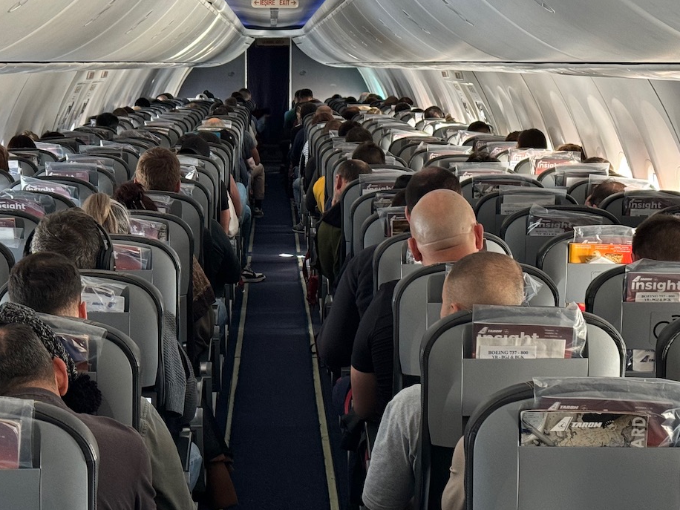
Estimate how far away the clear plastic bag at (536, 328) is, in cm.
362.1
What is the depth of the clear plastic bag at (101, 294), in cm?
465.6
